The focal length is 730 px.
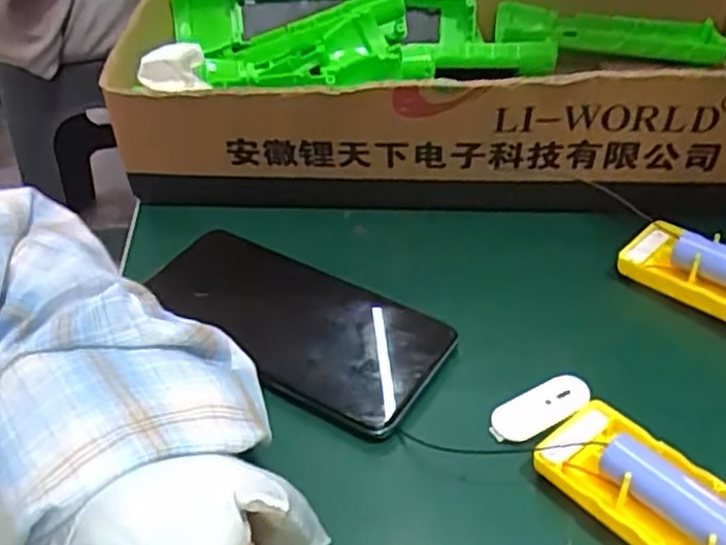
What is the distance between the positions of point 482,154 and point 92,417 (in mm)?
256

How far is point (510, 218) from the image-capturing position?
438mm

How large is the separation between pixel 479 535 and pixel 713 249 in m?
0.19

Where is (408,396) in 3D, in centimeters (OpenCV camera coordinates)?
(2.0, 5.5, 32.7)

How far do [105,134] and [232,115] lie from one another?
3.783ft

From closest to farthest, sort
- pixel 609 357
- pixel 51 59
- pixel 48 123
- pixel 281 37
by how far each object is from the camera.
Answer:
1. pixel 609 357
2. pixel 281 37
3. pixel 51 59
4. pixel 48 123

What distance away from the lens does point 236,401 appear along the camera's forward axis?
0.27 metres

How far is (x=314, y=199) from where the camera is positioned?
0.44m

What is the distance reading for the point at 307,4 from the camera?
521mm

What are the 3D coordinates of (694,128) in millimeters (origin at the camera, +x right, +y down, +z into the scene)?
(177, -77, 392)

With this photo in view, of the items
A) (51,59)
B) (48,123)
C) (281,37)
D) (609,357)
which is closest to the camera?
(609,357)

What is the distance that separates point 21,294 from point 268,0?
12.38 inches

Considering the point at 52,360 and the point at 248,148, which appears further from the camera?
the point at 248,148

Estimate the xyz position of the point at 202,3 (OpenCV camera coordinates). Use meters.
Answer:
(-0.111, -0.186, 0.510)

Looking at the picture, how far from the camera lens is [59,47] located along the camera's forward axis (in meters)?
1.03

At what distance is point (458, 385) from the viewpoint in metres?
0.35

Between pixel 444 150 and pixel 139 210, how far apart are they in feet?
0.63

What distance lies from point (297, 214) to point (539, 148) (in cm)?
14.7

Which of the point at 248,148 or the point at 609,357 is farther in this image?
the point at 248,148

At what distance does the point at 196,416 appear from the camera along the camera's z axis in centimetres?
24.8

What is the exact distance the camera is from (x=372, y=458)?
320 mm

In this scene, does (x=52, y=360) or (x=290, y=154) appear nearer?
(x=52, y=360)

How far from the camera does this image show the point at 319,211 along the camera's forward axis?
44.5cm
